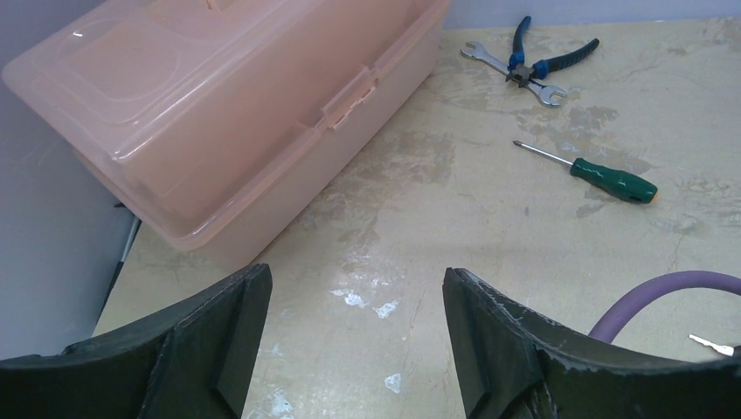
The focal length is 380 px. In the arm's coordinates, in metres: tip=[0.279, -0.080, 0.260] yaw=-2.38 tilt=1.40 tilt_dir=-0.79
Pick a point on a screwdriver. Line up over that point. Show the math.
Screwdriver: at (621, 183)
Where the gripper would land: (397, 374)
Offset right in the image ≈ 0.249 m
Offset up in the image ≈ 0.180 m
Image right, in the arm's axes = (cos(yaw), sin(yaw)) = (cos(-2.38), sin(-2.38)) = (-0.724, -0.690)
Image up, in the arm's axes = (-sin(yaw), cos(yaw)) = (0.690, -0.724)
Move = offset right × image right + offset up × image up = 0.249 × (-0.724, -0.690) + 0.180 × (0.690, -0.724) = (-0.056, -0.302) m
Goal = tip + move = (0.279, -0.080) + (-0.056, -0.302) = (0.223, -0.382) m
Length of the move = √((-0.056)² + (-0.302)²) = 0.307 m
Lined up before the move (within 0.02 m)? 0.307 ≥ 0.02, so no
